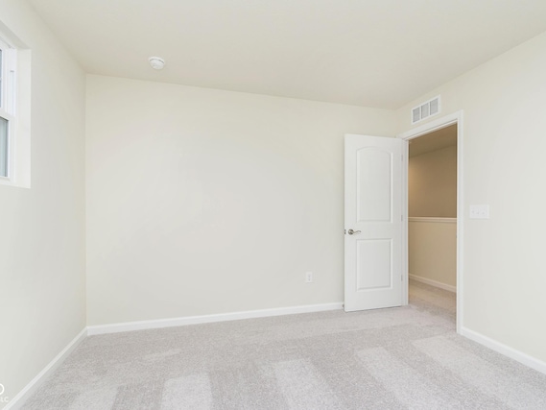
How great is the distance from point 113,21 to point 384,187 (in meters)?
2.99

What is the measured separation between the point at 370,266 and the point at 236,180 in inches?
73.2

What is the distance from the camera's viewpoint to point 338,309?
321 centimetres

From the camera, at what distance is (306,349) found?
2.26 metres

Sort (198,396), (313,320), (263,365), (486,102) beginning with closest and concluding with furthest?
(198,396) < (263,365) < (486,102) < (313,320)

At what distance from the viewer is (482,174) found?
94.4 inches

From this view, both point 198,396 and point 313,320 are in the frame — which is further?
point 313,320

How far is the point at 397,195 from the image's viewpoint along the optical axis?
3.32 metres

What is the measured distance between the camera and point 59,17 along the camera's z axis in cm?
184

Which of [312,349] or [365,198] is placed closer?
[312,349]

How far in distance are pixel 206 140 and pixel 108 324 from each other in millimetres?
2016

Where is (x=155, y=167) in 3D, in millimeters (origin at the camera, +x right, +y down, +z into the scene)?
(-1166, -373, 2714)

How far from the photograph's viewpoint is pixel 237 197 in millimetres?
2941

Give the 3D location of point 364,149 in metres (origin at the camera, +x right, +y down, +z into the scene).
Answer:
(1.07, -0.65, 3.21)

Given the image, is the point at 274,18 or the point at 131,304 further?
the point at 131,304

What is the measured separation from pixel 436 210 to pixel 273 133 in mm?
4098

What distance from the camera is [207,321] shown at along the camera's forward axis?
2825mm

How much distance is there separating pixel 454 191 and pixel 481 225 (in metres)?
3.07

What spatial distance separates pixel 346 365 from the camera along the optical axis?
6.58 feet

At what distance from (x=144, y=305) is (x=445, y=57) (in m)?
3.54

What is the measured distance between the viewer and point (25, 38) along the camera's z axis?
167cm

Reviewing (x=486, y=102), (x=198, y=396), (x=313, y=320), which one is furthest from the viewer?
(x=313, y=320)

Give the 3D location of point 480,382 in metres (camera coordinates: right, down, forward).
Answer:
(1.36, 1.17, 1.81)
